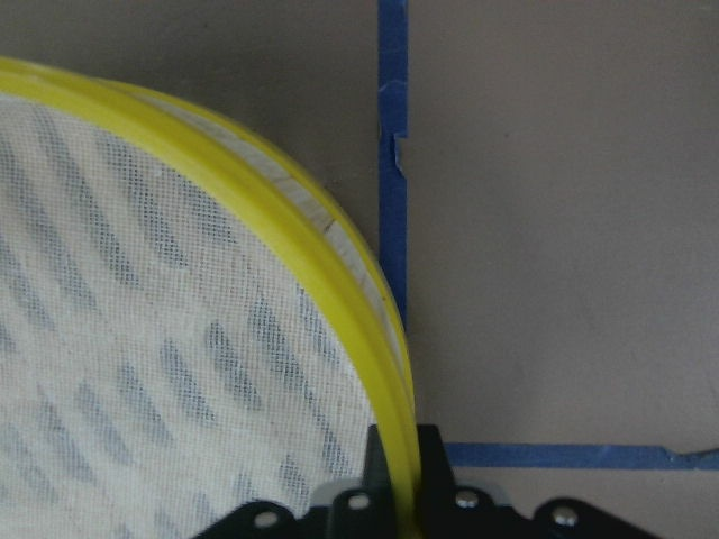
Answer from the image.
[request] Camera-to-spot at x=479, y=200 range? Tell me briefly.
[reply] Roughly 18 cm.
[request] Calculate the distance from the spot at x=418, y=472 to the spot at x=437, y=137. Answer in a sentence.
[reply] It comes to 11 cm.
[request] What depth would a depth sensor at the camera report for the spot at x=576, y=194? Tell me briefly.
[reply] Somewhere near 18 cm.
